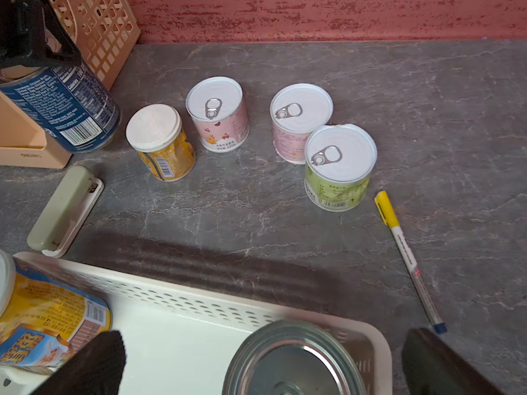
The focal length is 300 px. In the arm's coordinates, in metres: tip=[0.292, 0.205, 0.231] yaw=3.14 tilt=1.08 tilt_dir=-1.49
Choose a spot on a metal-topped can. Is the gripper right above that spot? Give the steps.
Metal-topped can: at (294, 388)
Going straight down, the gripper lands at: (287, 376)
Offset right in the image ≈ 0.004 m
Offset up in the image ≈ -0.006 m
Image right, in the arm's axes = (cos(yaw), sin(yaw)) = (cos(3.14), sin(3.14)) = (-1.000, 0.002)
Image up, in the arm's axes = (-sin(yaw), cos(yaw)) = (-0.002, -1.000)
Move = offset right × image right + offset up × image up = 0.004 × (-1.000, 0.002) + (-0.006) × (-0.002, -1.000) = (-0.004, 0.006) m
Target = tip + move = (0.292, 0.205) + (-0.004, 0.006) = (0.288, 0.211) m
Length of the move = √((-0.004)² + 0.006²) = 0.007 m
Lined up (within 0.02 m)? 0.007 < 0.02, so yes
